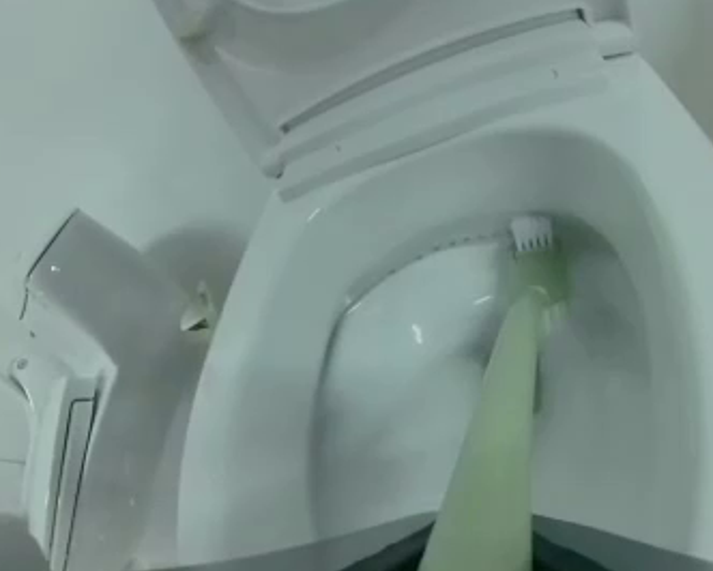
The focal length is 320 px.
I need the depth offset of the surface at <458, 97> relative to the surface at <701, 526>, please.
(a) 0.19 m
(b) 0.12 m
(c) 0.51 m
(d) 0.31 m
(a)
Checking: how far is the surface at <267, 82> from my camera right now?
(a) 0.75 m
(b) 1.17 m
(c) 0.31 m
(d) 0.49 m
(c)
Figure out whether the surface at <690, 398> or the surface at <447, 200> is nearer the camera.
(a) the surface at <447, 200>
(b) the surface at <690, 398>
(b)
Please report the distance between the lens and the surface at <258, 430>.
(a) 0.22 m
(b) 0.11 m
(a)
Please give distance of the surface at <690, 398> from the surface at <525, 106>.
(a) 0.22 m
(b) 0.12 m
(c) 0.06 m
(a)
Depth of the surface at <525, 106> from the viewer?
(a) 0.09 m
(b) 0.43 m
(c) 0.20 m
(c)
